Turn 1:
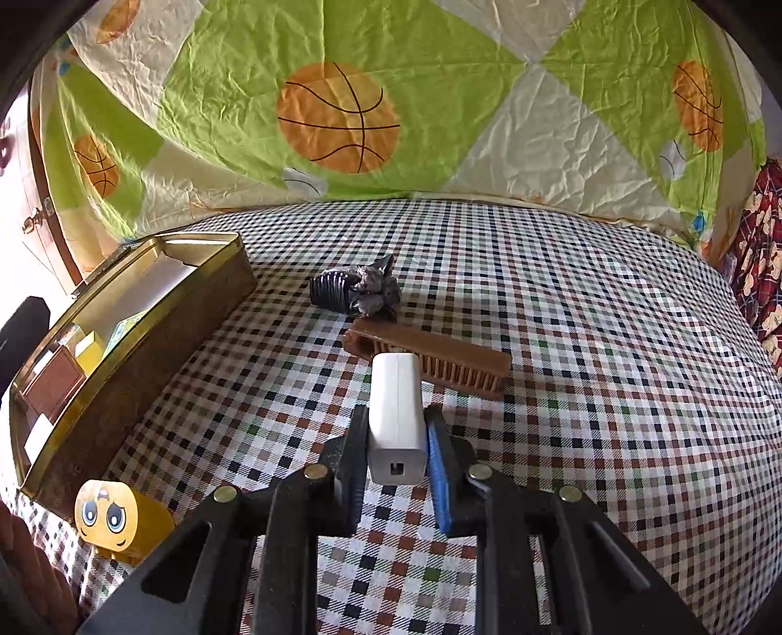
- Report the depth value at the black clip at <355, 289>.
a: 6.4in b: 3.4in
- a
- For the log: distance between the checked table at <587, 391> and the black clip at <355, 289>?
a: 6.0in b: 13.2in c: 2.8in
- a
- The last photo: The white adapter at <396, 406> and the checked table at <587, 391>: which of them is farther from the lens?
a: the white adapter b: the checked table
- b
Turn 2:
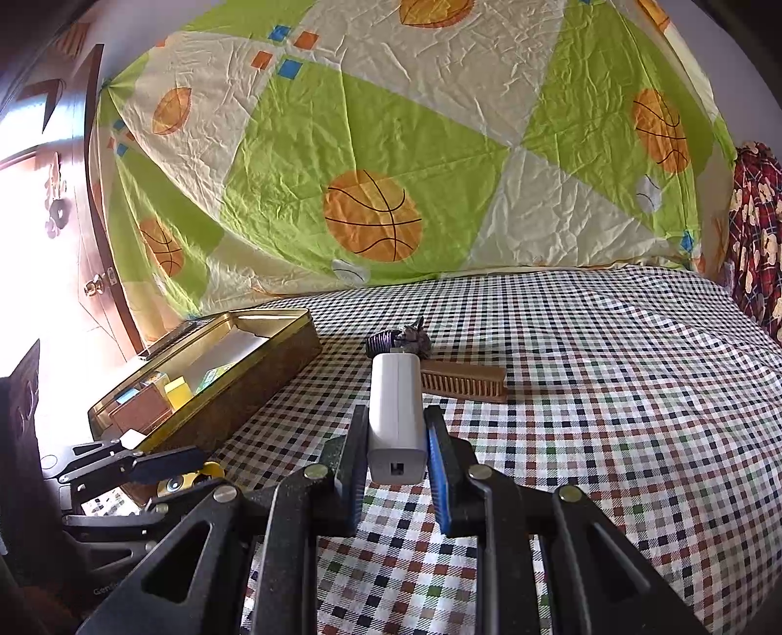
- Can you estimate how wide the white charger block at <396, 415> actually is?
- 0.8in
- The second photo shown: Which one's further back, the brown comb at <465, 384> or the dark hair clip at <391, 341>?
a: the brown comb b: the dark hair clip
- b
